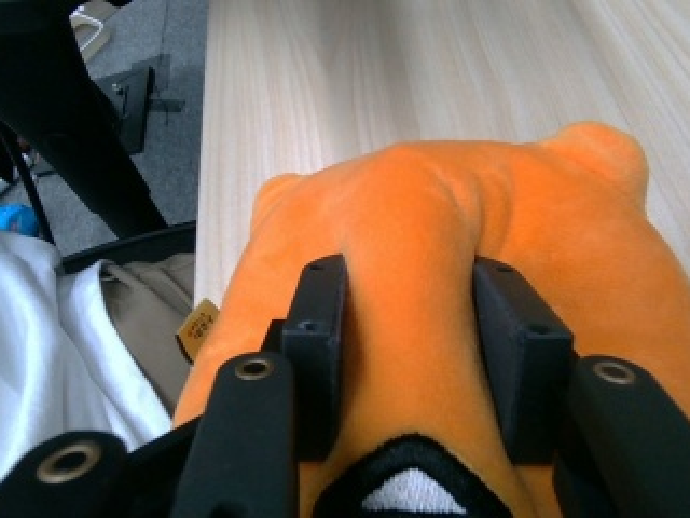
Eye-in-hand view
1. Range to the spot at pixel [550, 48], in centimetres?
~21.4 cm
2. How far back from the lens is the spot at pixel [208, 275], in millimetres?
~203 mm
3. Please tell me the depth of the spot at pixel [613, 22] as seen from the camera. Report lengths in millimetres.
~213 mm
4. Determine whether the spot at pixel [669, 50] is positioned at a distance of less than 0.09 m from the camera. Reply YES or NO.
NO
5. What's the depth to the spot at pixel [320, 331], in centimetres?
~7.3 cm
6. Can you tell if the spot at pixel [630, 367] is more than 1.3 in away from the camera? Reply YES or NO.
YES
